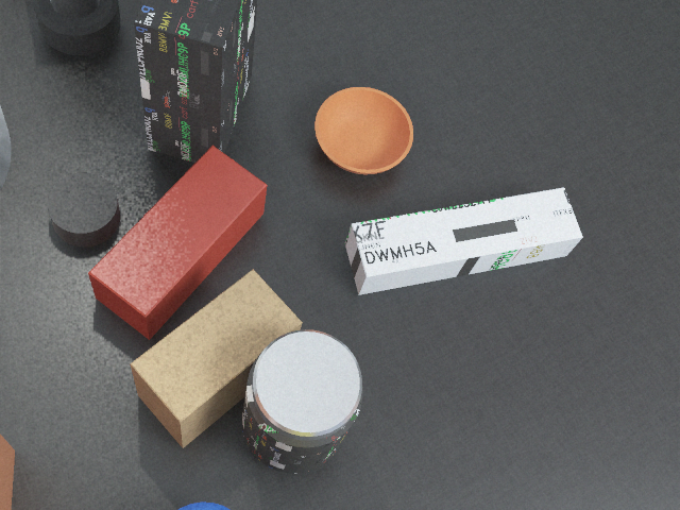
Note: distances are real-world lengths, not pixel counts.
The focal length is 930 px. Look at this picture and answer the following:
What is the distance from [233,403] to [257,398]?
103 mm

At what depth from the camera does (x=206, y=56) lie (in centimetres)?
62.4

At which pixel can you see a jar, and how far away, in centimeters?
[301, 401], 57.7 centimeters

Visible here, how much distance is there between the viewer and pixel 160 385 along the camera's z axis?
0.60m

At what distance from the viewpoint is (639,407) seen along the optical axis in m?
0.73

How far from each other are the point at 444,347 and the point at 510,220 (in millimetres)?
113

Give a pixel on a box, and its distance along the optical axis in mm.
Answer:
(461, 240), 720 mm

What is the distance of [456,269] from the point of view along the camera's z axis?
733mm

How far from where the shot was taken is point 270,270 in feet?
2.40

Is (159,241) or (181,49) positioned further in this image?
(159,241)

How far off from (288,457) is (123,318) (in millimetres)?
172

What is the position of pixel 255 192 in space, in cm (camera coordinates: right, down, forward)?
(-6.3, -4.7, 69.9)

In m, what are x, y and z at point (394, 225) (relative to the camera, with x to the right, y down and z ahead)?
(0.042, -0.023, 0.718)

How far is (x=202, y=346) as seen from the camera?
0.62 m

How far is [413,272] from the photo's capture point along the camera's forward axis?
715 mm

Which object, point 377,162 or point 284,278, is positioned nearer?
point 284,278

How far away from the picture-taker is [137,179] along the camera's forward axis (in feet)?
2.46

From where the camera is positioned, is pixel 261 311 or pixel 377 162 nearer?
pixel 261 311

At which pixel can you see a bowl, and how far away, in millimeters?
(363,130), 790 millimeters

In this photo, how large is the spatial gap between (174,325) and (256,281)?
99mm
